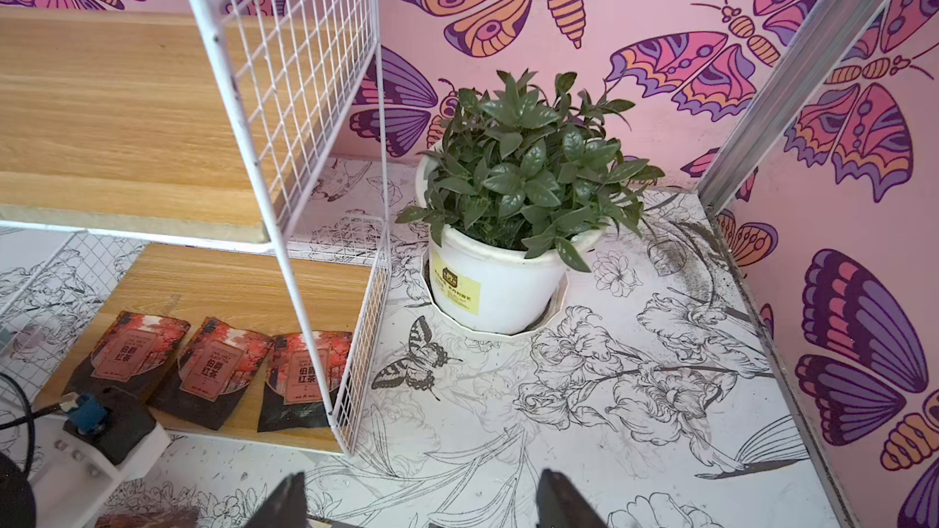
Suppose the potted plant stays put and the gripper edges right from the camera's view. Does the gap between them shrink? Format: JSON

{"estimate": "yes"}

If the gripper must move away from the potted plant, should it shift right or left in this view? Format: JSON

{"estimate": "left"}

